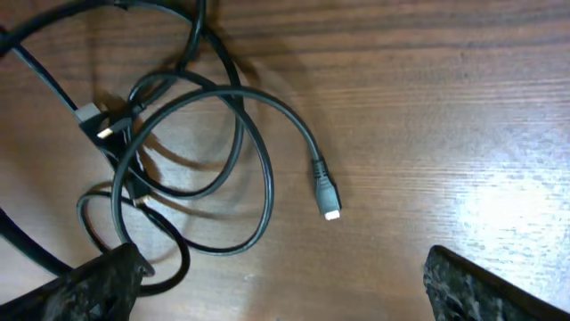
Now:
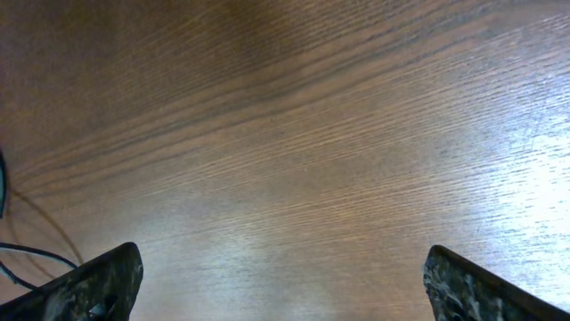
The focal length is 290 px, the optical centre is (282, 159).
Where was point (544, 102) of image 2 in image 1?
out of view
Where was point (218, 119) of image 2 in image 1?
[390, 34]
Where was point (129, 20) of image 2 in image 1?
out of view
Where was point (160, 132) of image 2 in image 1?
[296, 31]
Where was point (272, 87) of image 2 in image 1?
[490, 11]
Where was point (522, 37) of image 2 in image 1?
out of view
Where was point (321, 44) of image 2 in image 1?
out of view
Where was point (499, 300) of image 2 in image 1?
on the gripper
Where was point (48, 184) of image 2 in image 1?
[92, 63]
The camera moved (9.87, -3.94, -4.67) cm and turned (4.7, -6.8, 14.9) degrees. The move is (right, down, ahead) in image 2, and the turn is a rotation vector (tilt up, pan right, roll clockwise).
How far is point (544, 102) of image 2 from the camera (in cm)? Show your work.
Same point in image 1: out of view, so can't triangulate
Depth ≈ 14.5 cm
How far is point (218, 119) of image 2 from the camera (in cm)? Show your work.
Same point in image 1: (390, 34)
Lens distortion: small
Corrected for the turn = (390, 34) rotated by (-4.7, 6.8, -14.9) degrees = (392, 28)
Parallax in x = 392 - 218 = 174 px
Pixels from centre = 392 - 282 = 110 px
Depth = (focal length × move right - pixels from centre × move ahead) / parallax = (290 × 9.87 - 110 × (-4.67)) / 174 = (2862.3 - (-513.7)) / 174 = 3376 / 174 = 19.4 cm
